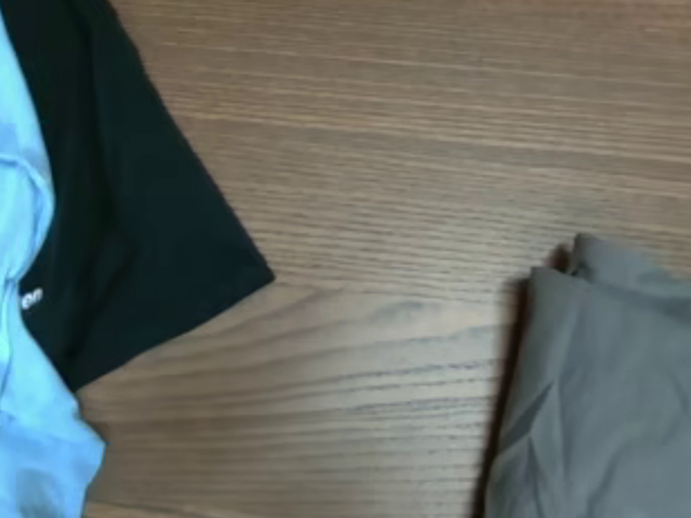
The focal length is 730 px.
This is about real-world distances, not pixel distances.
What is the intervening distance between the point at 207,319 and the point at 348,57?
6.63 inches

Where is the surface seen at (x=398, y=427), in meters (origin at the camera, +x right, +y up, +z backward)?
(0.028, -0.089, -0.379)

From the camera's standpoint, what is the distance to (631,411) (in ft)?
1.098

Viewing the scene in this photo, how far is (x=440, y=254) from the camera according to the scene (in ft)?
1.312

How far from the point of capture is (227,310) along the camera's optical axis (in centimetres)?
38.9

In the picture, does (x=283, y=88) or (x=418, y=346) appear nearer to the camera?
(x=418, y=346)

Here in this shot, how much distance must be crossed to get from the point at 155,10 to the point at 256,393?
0.739 ft

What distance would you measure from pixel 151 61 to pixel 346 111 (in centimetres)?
11.3

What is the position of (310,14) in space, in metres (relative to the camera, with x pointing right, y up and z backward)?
(-0.020, 0.139, -0.427)

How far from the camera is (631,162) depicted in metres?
0.415

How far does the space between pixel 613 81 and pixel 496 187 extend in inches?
3.70

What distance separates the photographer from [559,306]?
0.346 m

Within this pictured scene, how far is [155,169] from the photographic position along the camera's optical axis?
39.8cm

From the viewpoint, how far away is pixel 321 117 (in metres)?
0.414

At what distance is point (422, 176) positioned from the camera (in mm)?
409

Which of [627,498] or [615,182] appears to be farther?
[615,182]

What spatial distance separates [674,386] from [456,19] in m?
0.236

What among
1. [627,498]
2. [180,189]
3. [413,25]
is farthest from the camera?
[413,25]

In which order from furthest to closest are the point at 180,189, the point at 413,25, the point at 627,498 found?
the point at 413,25
the point at 180,189
the point at 627,498

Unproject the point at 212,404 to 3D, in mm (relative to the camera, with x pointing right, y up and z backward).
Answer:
(-70, -77, -378)

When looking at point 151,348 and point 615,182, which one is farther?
point 615,182

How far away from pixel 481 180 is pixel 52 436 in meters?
0.264

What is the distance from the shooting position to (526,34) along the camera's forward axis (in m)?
0.429
